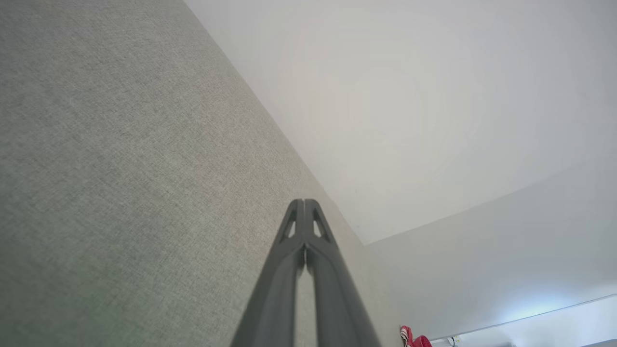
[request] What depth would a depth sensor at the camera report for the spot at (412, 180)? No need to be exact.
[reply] Close to 0.71 meters.
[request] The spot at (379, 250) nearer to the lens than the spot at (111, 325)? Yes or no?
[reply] no
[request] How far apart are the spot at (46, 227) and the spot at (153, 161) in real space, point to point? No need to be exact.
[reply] It comes to 0.08 meters.
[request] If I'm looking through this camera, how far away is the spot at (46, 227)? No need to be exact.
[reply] 0.12 meters.
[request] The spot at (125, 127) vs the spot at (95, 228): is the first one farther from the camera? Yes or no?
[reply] yes
